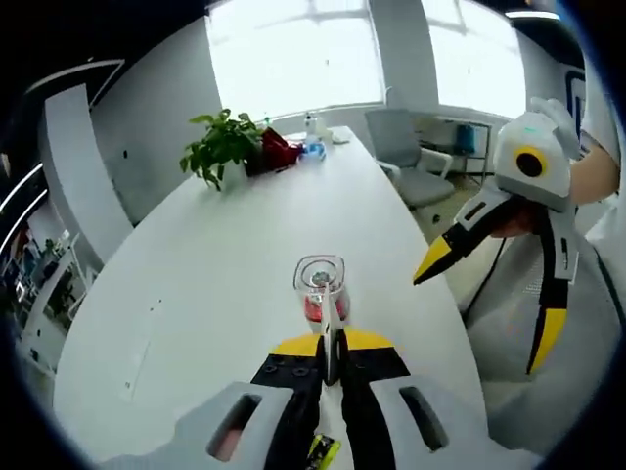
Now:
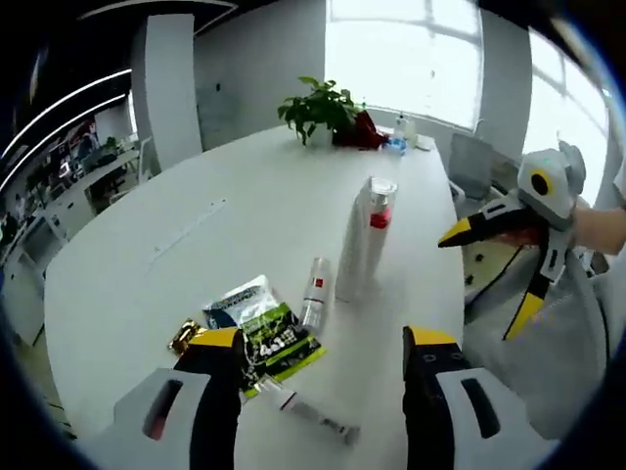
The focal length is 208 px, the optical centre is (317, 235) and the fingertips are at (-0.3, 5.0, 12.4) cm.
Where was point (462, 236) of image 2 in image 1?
[440, 263]
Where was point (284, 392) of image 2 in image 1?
out of view
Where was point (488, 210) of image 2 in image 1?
[465, 216]
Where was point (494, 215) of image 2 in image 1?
[475, 222]
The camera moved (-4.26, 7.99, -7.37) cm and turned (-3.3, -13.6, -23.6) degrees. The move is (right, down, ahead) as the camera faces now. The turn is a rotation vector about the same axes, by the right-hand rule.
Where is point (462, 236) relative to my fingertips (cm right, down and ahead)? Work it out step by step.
In image 1: (440, 263)
Lens distortion: too large to triangulate
Estimated depth ≈ 20.0 cm
Right of the camera ≈ 16.9 cm
Down from the camera ≈ 0.2 cm
From the fingertips = (right, down, depth) − fingertips = (16.9, 0.2, 20.0) − (-0.3, 5.0, 12.4) = (17.2, -4.8, 7.6) cm
Is that point where the fingertips would close? no
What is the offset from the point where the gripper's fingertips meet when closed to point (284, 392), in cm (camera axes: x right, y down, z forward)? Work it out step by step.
In image 1: out of view, so can't triangulate
Estimated depth ≈ 17.3 cm
Right of the camera ≈ -3.6 cm
Down from the camera ≈ 16.7 cm
From the fingertips = (right, down, depth) − fingertips = (-3.6, 16.7, 17.3) − (-0.3, 5.0, 12.4) = (-3.3, 11.7, 4.9) cm
Is that point where the fingertips would close? no
